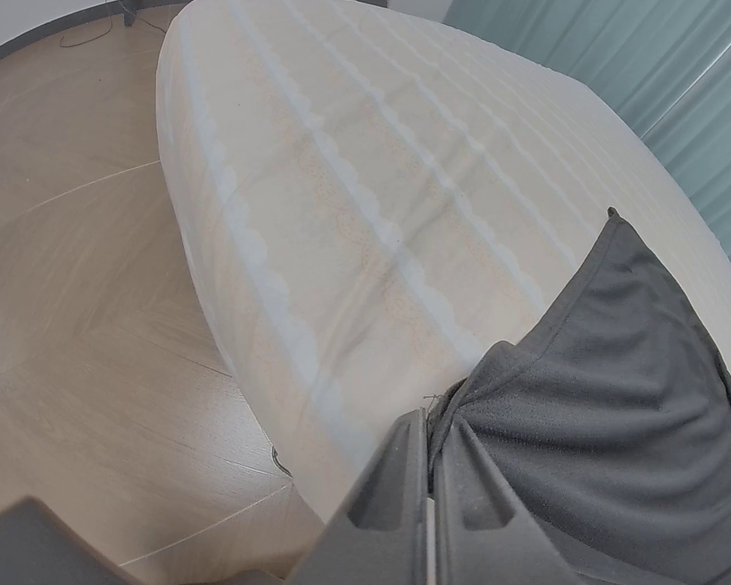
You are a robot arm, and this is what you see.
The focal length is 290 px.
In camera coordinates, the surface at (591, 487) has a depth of 11.8 centimetres.
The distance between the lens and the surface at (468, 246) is 18.9 centimetres.
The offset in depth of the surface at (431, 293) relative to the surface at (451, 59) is -19.8 centimetres.
